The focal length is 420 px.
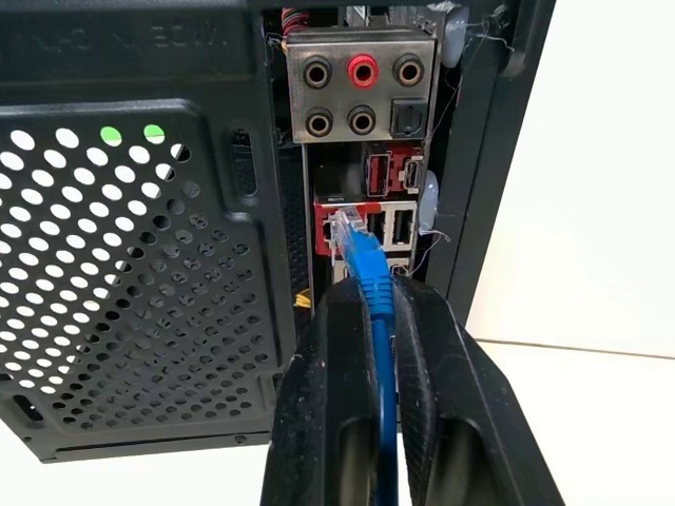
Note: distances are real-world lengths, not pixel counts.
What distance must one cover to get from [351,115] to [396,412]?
76 mm

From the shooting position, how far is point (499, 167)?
12.8 centimetres

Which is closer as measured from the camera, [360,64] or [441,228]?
[360,64]

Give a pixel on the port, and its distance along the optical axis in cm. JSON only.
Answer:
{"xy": [326, 229], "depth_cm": 13.4}

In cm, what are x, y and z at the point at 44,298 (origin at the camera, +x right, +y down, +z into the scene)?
(-9.4, 1.5, 13.5)

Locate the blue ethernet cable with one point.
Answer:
(372, 275)

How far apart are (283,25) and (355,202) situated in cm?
5.3

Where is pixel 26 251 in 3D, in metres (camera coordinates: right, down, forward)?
(-0.092, -0.001, 0.124)

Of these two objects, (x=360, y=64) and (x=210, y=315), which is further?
(x=210, y=315)

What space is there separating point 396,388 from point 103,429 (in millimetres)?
162

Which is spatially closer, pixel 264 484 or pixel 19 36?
pixel 264 484

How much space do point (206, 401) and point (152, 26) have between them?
14.4 centimetres

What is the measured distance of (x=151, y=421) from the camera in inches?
7.18

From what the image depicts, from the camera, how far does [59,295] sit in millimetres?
135

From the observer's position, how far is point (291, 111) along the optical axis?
0.362ft

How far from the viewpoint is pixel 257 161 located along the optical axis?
11.6 centimetres

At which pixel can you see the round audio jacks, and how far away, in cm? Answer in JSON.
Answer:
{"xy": [361, 71], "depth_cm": 10.8}

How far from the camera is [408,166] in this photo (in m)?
0.13

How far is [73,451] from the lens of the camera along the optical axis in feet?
0.62

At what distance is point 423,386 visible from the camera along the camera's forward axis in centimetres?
6.3
